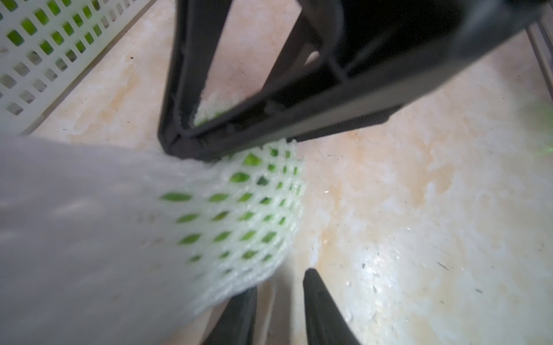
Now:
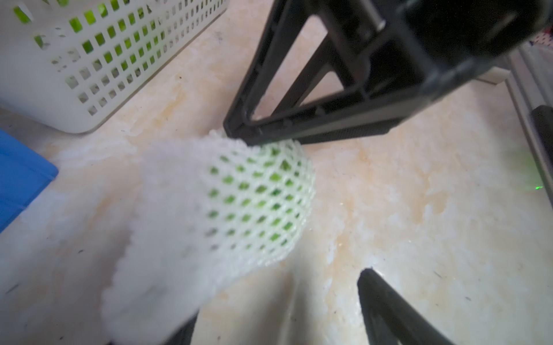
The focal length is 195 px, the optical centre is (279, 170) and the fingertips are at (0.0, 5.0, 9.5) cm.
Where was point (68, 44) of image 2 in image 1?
out of view
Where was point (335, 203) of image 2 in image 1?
[319, 191]
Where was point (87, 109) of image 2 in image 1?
[6, 108]
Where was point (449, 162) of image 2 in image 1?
[455, 129]
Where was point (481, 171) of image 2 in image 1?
[494, 135]
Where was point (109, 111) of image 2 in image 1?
[43, 108]
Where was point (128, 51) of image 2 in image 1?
[47, 30]
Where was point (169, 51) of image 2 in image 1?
[112, 26]
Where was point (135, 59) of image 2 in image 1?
[63, 39]
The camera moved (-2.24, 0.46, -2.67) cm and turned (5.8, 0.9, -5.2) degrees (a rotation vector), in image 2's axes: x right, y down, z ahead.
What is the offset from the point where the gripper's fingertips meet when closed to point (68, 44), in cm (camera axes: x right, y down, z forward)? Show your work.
In image 1: out of view, so can't triangulate
Depth ≈ 12.0 cm
Right of the camera ≈ -13.1 cm
Down from the camera ≈ -7.3 cm
From the fingertips = (right, down, depth) - fingertips = (-13.1, -7.3, 12.0) - (0.0, 5.0, 9.5) = (-13.1, -12.3, 2.5) cm
Between the fingers? no
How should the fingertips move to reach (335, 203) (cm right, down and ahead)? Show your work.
In image 1: (319, 191)
Lens distortion: small
With the camera's turn undone = (319, 191) rotated by (-5.8, -0.9, 5.2) degrees = (313, 215)
Shift in x = 313 - 335 = -22 px
Pixels from centre = 313 - 279 = 34 px
Depth = (focal length · move right - pixels from centre · move ahead) / shift = (195 · (-2.24) - 34 · (-2.67)) / (-22) = (-436.8 - (-90.78)) / (-22) = -346.02 / (-22) = 15.7 cm
Right of the camera ≈ 4.5 cm
Down from the camera ≈ 2.5 cm
From the fingertips = (right, down, depth) - fingertips = (4.5, 2.5, 15.7) - (0.0, 5.0, 9.5) = (4.5, -2.5, 6.2) cm
Between the fingers? no
